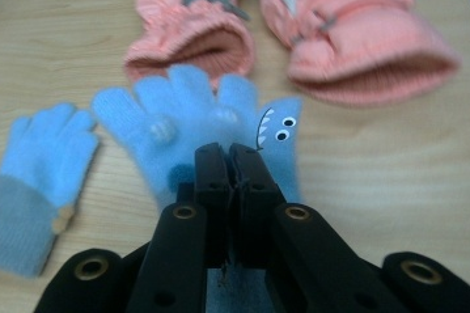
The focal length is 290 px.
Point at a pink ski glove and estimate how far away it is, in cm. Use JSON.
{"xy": [372, 56], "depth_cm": 16.4}
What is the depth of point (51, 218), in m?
0.184
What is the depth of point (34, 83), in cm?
27.3
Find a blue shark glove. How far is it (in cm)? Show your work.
Position in the image: (53, 143)
Opposite edges: (3, 269), (67, 104)
Apparent span = sqrt((67 - 3)^2 + (269 - 104)^2) = 177 px
Real span: about 13.1 cm
Depth = focal length * real span / apparent span = 290 * 13.1 / 177 = 21.5 cm
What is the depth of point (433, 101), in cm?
19.3
